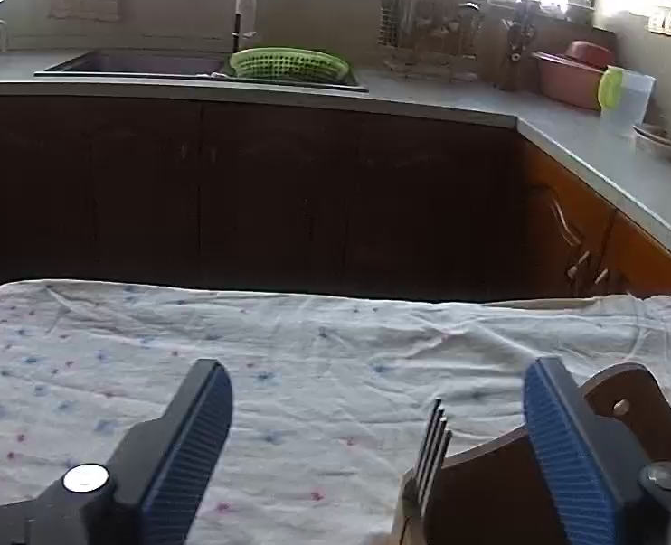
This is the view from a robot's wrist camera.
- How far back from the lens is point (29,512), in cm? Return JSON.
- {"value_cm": 6.8}
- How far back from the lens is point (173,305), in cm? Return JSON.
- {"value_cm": 49.4}
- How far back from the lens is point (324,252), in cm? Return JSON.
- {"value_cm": 130.2}
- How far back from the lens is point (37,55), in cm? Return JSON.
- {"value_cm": 138.9}
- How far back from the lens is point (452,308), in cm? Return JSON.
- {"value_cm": 53.4}
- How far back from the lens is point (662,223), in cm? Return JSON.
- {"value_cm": 69.4}
